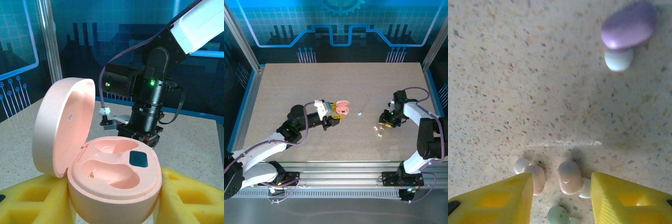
1. Looking at this photo, what's the depth of the surface at 487,163 in cm? Tell me briefly.
14.9 centimetres, roughly.
2. is the camera less than 14 centimetres away from the purple earbud at 628,25
Yes or no?
yes
3. Seen from the camera, which is farther off, the surface at 495,80 or the surface at 649,41? Tell me briefly.
The surface at 495,80, I'd say.
4. I'm trying to tell which is farther from the camera, the greenish earbud at 558,215 or the surface at 513,29. Tell me briefly.
The greenish earbud at 558,215.
5. distance camera the speckled table at 502,70
(Unit: cm) Tell me briefly.
The depth is 11.2 centimetres.
6. is the camera less than 14 centimetres away from the surface at 561,50
Yes or no?
yes
